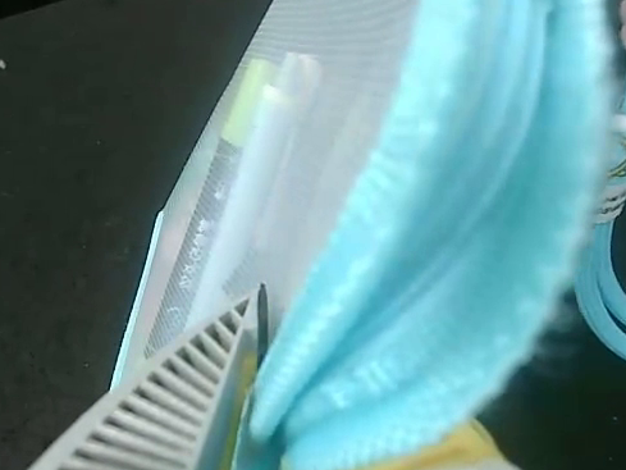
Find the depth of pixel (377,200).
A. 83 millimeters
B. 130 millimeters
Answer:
A
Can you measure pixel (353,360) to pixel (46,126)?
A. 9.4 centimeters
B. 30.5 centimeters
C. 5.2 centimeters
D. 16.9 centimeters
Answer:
B
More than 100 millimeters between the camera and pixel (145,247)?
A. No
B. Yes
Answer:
B
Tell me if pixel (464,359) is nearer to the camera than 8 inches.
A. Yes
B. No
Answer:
A
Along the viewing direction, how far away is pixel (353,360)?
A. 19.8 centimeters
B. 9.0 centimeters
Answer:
B
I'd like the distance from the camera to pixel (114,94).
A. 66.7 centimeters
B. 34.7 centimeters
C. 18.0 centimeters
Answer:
B
